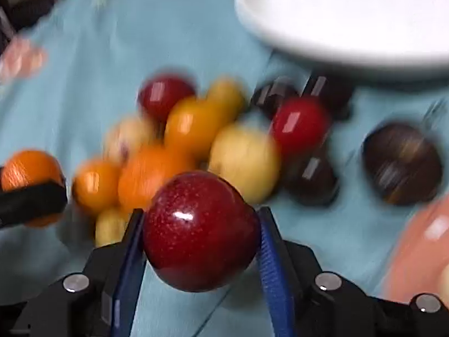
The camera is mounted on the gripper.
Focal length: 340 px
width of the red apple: 1.5 inches
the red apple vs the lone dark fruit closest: the red apple
